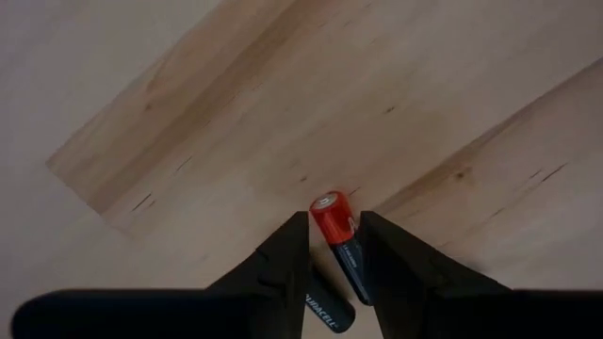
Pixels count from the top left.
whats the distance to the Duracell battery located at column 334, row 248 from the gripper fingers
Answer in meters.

0.012 meters

